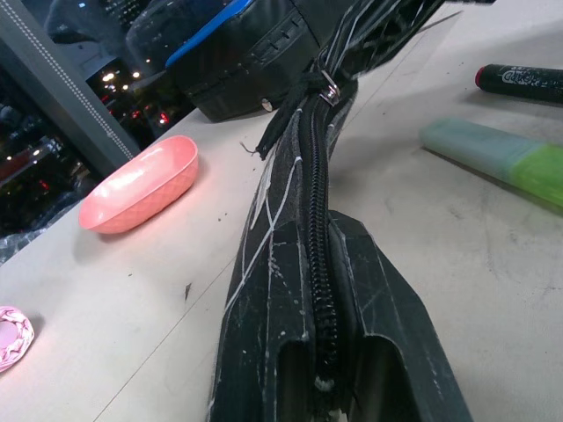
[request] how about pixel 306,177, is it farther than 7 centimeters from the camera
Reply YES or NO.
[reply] YES.
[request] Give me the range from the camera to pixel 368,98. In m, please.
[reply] About 0.344 meters.
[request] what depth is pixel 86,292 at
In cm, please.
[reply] About 29.9 centimeters.
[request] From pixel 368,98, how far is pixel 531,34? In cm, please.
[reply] About 14.1 centimeters.
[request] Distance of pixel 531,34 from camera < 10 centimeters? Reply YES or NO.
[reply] NO.
